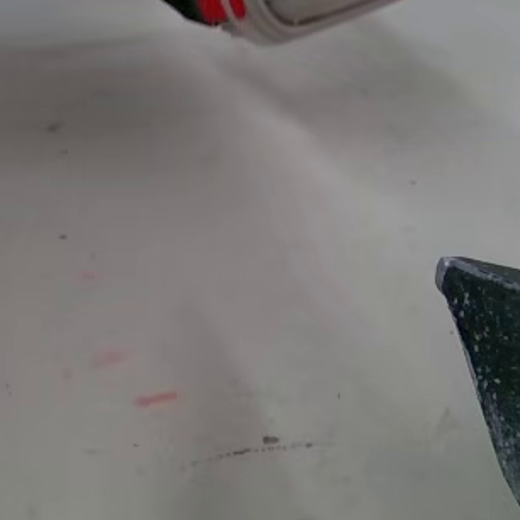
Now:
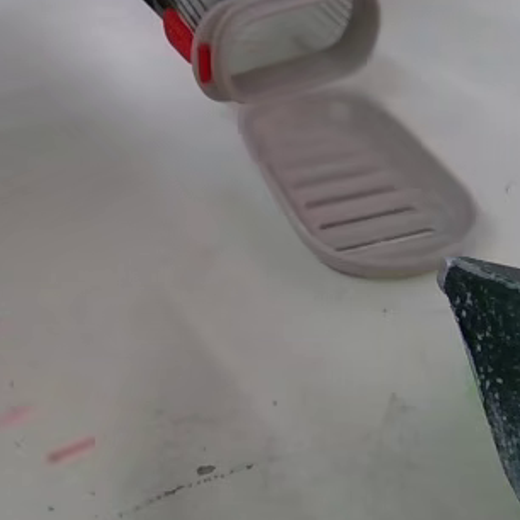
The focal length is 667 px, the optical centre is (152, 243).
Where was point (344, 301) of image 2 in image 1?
[415, 316]
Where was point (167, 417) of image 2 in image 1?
[242, 388]
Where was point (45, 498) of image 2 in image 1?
[130, 436]
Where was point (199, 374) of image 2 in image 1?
[275, 356]
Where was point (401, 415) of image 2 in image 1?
[450, 429]
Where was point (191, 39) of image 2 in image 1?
moved
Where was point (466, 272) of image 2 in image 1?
on the gripper
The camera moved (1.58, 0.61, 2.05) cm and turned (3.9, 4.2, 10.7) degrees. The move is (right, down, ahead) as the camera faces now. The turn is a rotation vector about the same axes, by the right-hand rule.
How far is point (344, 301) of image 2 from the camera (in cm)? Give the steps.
In image 1: (415, 316)
Lens distortion: small
With the camera's turn undone = (415, 316) rotated by (-3.9, -4.2, -10.7) degrees = (375, 315)
Disparity in x = 375 - 344 = 31 px
Pixels from centre = 375 - 152 = 223 px
Depth = (focal length * move right - pixels from centre * move ahead) / disparity = (667 * 1.58 - 223 * 2.05) / 31 = (1053.86 - 457.15) / 31 = 596.71 / 31 = 19.2 cm
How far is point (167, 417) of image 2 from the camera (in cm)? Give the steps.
In image 1: (242, 388)
Lens distortion: small
With the camera's turn undone = (242, 388) rotated by (-3.9, -4.2, -10.7) degrees = (224, 420)
Disparity in x = 224 - 167 = 57 px
Pixels from centre = 224 - 152 = 72 px
Depth = (focal length * move right - pixels from centre * move ahead) / disparity = (667 * 1.58 - 72 * 2.05) / 57 = (1053.86 - 147.6) / 57 = 906.26 / 57 = 15.9 cm
